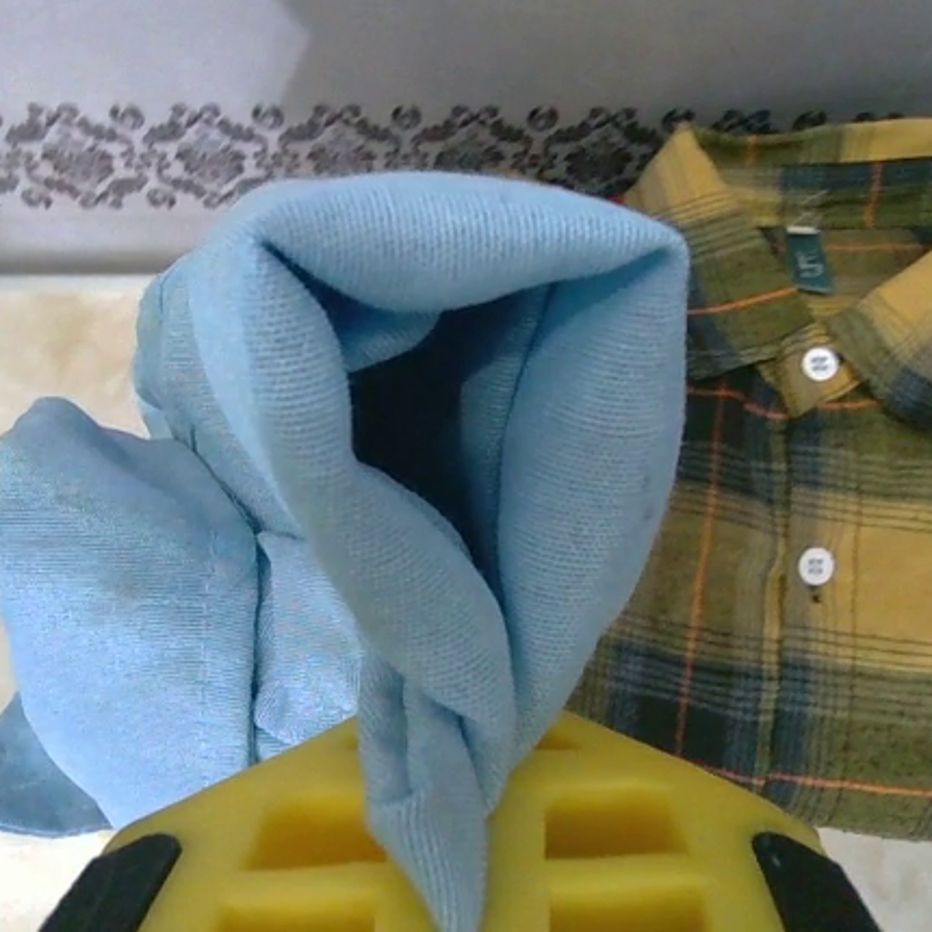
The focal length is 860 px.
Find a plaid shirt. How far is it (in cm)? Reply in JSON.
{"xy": [881, 618], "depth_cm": 27.8}
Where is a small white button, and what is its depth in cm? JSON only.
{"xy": [818, 562], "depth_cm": 28.2}
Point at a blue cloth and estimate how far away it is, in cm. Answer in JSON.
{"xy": [384, 510], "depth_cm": 6.6}
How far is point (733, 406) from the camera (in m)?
0.304
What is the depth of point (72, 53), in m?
0.326
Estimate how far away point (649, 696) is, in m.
0.284
